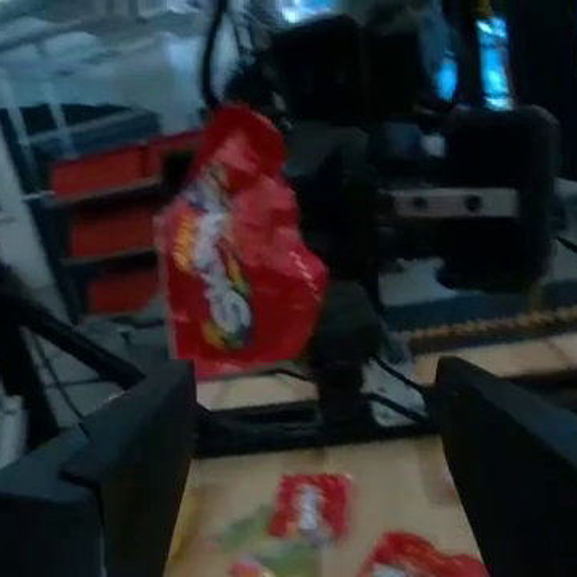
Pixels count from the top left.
The estimate for the length of the shiny red candy packet at (x=244, y=278) is 2.9 in.
The shiny red candy packet at (x=244, y=278) sits 5.5 in from the camera.
